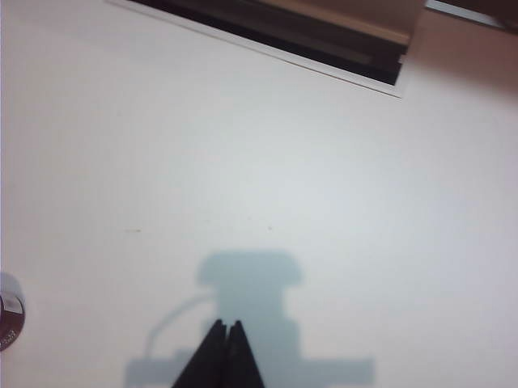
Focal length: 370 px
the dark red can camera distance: 30.0 centimetres.
